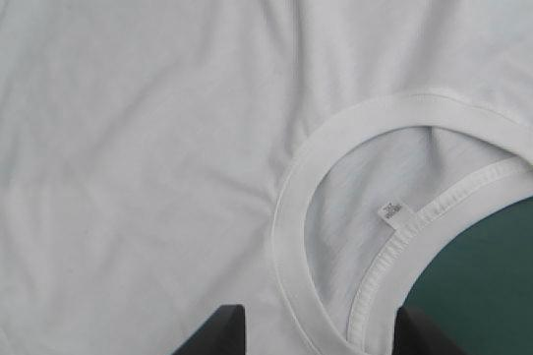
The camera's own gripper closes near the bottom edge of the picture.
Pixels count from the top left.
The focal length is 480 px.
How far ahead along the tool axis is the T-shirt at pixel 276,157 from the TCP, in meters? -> 0.190
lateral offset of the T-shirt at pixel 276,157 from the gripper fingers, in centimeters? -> left: 2.5
